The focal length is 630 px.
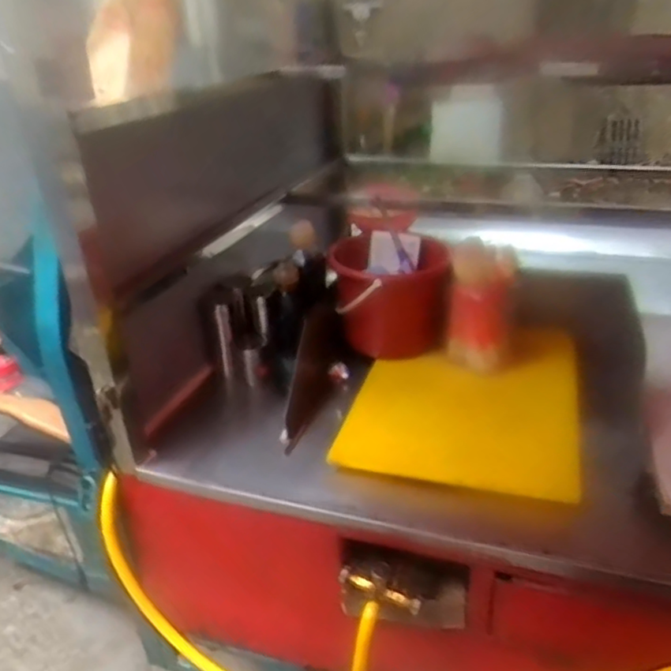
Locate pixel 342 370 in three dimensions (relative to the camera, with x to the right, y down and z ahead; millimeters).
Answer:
(12, 64, 1151)

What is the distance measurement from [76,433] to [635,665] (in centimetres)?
82.0

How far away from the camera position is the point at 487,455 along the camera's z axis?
0.993m

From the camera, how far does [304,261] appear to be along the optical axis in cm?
106.0

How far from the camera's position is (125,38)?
968 millimetres

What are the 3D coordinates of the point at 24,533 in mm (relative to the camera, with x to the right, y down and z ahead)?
(-791, 502, 1596)

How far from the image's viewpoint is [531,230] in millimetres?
1981

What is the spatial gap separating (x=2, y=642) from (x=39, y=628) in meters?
0.087

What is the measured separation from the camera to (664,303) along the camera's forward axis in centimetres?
188.7

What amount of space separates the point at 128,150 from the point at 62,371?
0.564 meters

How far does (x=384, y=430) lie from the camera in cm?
104.9

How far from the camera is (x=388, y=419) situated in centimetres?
104.9

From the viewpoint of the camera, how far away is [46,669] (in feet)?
5.070

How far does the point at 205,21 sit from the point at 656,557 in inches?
64.99

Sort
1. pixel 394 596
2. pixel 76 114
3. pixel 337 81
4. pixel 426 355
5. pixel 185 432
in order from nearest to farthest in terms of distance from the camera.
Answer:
pixel 76 114
pixel 394 596
pixel 426 355
pixel 185 432
pixel 337 81

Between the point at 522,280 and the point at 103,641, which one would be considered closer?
the point at 522,280

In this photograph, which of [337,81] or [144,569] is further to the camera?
[337,81]

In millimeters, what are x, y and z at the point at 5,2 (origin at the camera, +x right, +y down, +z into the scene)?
(-356, -359, 677)

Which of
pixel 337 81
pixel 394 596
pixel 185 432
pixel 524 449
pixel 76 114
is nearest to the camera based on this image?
pixel 76 114

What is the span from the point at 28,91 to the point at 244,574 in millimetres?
720

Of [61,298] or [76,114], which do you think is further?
[61,298]

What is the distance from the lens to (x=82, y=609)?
1.701 metres

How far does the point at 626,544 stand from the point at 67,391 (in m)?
0.761
